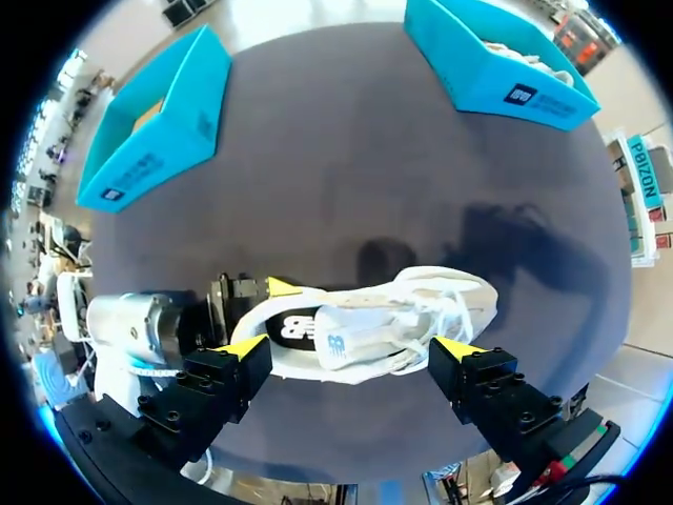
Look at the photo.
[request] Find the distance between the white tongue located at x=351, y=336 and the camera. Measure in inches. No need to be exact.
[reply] 7 inches
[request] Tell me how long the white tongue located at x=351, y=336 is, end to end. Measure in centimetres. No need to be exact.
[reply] 7 centimetres
